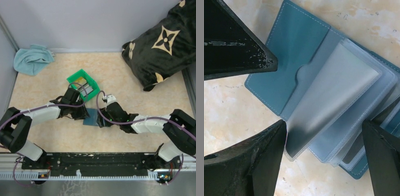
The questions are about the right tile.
(1) How far away does the card holder at 291,45 sit from the point where this was shot?
A: 180 mm
B: 335 mm
Solution: A
(2) From the viewpoint of this shot, is the point at 259,87 under 300 mm away?
A: No
B: Yes
Solution: B
(3) The card holder at 291,45 is how far from the point at 261,93?
A: 104 mm
B: 22 mm
C: 37 mm
D: 62 mm
Solution: D
(4) For this image, determine the depth of the point at 218,162.
A: 68 mm
B: 42 mm
Solution: A
